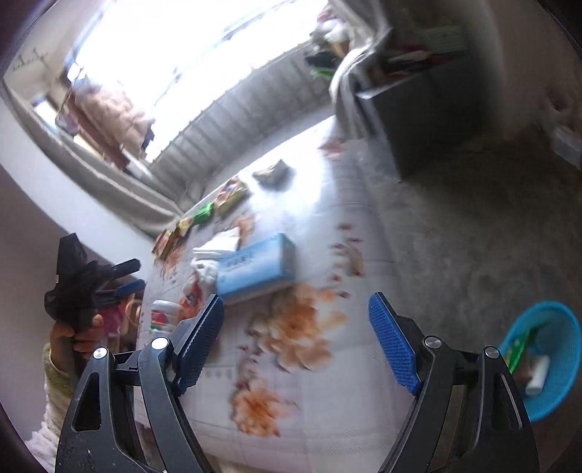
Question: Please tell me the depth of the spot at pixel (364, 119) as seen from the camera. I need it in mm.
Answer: Close to 757mm.

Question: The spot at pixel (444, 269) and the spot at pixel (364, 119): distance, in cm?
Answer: I'd say 61.6cm.

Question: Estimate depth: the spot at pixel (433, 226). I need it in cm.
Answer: Maybe 68.3cm.

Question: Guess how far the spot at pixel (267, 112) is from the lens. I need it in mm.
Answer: It's 1917mm away.

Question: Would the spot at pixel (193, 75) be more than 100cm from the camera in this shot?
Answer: yes

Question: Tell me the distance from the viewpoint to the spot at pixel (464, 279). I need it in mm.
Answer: About 527mm from the camera.

